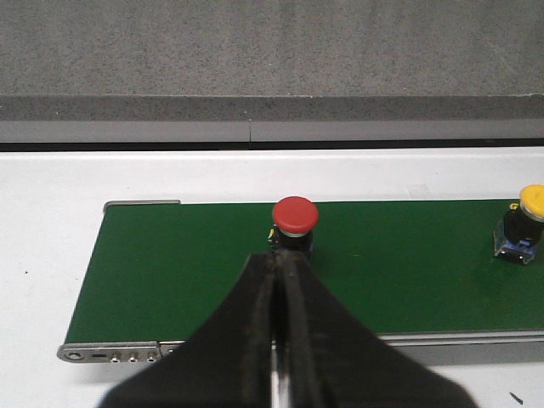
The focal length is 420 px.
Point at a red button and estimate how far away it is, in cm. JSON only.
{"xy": [295, 214], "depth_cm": 36.0}
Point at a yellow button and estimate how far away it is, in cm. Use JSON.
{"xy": [531, 195], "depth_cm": 37.9}
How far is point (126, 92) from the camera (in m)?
0.537
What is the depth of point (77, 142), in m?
0.599
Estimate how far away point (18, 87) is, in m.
0.535
